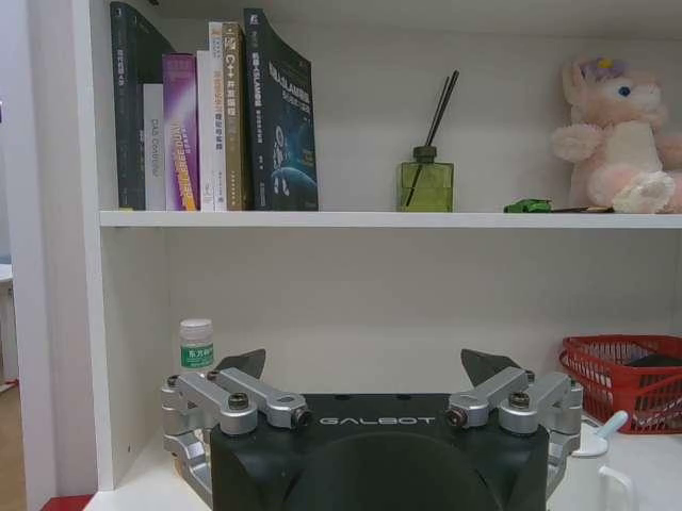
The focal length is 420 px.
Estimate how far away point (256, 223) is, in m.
0.499
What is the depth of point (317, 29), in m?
0.707
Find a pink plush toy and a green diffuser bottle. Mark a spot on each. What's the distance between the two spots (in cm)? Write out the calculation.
Pink plush toy: pixel (616, 148), depth ≈ 66.5 cm
Green diffuser bottle: pixel (424, 180), depth ≈ 71.9 cm
Gap in the image plane ≈ 30.0 cm
Depth gap = 71.9 - 66.5 = 5.4 cm
Distance = √(gap in the image plane² + depth gap²) = √(30.0² + 5.4²) = 30.5 cm
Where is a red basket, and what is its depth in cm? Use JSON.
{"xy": [647, 393], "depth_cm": 63.4}
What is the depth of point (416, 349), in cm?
78.3
